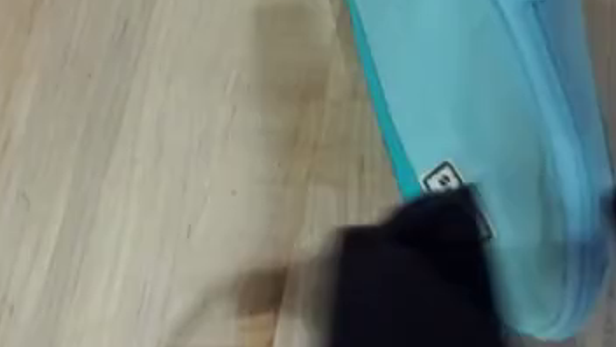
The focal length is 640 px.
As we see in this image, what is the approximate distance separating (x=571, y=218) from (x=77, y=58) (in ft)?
0.801

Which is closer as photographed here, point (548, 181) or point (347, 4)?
point (548, 181)

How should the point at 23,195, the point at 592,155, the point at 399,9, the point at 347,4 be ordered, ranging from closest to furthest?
the point at 592,155
the point at 399,9
the point at 347,4
the point at 23,195

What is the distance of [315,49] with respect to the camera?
0.999ft

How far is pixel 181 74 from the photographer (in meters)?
0.314

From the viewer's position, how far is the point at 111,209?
11.99 inches

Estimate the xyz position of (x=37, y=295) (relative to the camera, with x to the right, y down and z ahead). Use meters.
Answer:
(-0.117, 0.053, 0.302)

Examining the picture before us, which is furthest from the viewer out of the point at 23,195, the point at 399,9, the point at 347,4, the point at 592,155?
the point at 23,195

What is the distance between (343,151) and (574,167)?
127mm

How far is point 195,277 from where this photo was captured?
11.44 inches

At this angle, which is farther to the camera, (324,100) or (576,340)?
(324,100)

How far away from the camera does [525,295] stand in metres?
0.221

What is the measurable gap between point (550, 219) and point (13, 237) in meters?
0.238

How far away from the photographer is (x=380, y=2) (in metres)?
0.249

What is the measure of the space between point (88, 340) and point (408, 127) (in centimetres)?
16.6

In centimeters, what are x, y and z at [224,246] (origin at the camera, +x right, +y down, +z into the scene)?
(-3.6, 3.2, 29.1)

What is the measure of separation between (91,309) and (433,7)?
195 mm

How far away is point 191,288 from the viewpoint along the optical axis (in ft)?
0.951

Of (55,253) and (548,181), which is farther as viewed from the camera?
(55,253)

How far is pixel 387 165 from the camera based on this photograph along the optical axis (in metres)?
0.286

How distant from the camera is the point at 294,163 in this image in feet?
0.964

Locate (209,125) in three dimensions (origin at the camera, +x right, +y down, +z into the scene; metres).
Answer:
(-0.045, -0.023, 0.305)

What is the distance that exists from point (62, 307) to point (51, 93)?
100 millimetres
